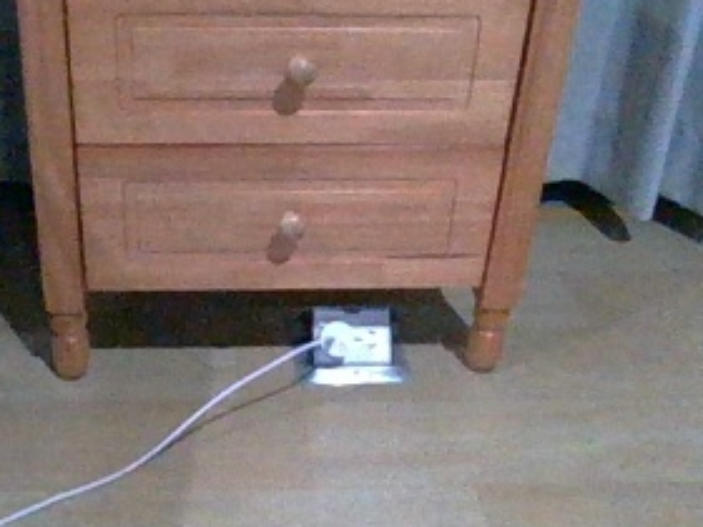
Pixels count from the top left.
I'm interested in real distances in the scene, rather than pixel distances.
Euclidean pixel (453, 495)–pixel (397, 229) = 23.5 centimetres.
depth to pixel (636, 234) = 132.6 centimetres.
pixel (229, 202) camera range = 85.8 centimetres.
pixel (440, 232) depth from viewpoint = 90.5 centimetres.
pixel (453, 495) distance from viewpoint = 85.6 centimetres.
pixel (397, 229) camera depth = 89.7 centimetres.
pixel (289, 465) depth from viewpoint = 87.3 centimetres.
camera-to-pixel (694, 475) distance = 90.8 centimetres.
